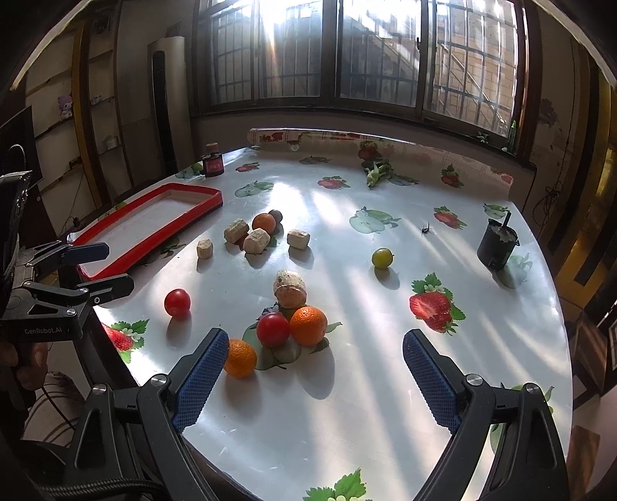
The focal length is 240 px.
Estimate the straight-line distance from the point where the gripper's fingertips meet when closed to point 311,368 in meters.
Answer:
0.09

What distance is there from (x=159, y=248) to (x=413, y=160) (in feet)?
2.27

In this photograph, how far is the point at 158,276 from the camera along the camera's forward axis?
28.3 cm

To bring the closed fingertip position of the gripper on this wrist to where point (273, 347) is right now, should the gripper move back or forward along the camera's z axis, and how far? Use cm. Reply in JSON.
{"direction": "forward", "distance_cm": 7.9}

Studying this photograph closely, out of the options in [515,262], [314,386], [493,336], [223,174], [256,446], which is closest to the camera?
[256,446]

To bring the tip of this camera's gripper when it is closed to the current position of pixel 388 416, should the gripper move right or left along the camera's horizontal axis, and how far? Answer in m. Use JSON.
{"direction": "right", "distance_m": 0.061}

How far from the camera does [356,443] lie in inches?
5.76

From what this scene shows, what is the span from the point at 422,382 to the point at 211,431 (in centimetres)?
17.0

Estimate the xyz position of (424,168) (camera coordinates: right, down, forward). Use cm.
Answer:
(32.7, -28.9, 61.3)

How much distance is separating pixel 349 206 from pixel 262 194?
7.14 inches

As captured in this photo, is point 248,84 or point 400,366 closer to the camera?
point 400,366

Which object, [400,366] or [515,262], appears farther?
[515,262]

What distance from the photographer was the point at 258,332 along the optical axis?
0.678 ft

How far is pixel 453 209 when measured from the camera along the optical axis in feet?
1.51

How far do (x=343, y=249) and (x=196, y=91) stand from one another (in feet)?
7.72

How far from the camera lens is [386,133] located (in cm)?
122.1

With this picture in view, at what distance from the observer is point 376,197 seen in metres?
0.47

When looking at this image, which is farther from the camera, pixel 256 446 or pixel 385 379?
pixel 385 379

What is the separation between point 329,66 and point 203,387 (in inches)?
70.64

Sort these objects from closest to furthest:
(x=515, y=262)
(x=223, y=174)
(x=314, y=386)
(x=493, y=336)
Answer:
(x=314, y=386) < (x=493, y=336) < (x=515, y=262) < (x=223, y=174)

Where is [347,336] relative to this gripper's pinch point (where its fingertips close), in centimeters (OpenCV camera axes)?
(3.2, 3.4, 9.8)

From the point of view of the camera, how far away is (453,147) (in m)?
1.06

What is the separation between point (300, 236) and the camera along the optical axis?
0.32 m

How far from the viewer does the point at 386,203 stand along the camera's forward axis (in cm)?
45.5

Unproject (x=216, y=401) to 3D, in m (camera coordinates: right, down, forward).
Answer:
(-0.085, 0.118, 0.169)

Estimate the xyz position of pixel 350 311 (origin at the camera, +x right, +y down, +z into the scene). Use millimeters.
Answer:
(39, 49, 252)

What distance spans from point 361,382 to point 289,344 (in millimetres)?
77
